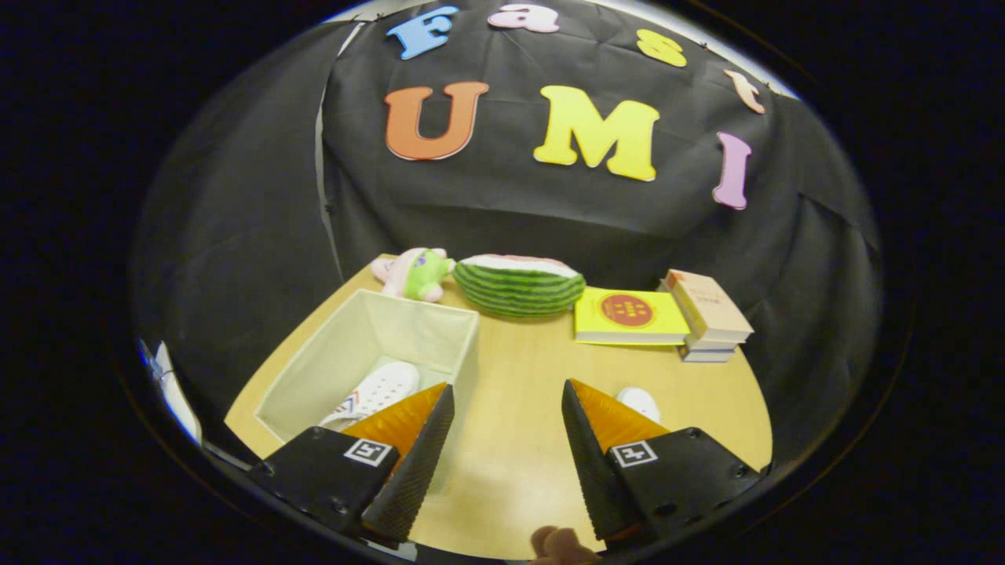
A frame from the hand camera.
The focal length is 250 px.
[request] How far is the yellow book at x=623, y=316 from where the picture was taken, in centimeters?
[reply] 53.5 cm
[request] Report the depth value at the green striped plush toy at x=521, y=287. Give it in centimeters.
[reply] 49.8 cm
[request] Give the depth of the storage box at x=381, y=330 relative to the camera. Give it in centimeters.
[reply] 36.6 cm
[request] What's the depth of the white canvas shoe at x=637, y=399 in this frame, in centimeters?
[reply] 35.0 cm
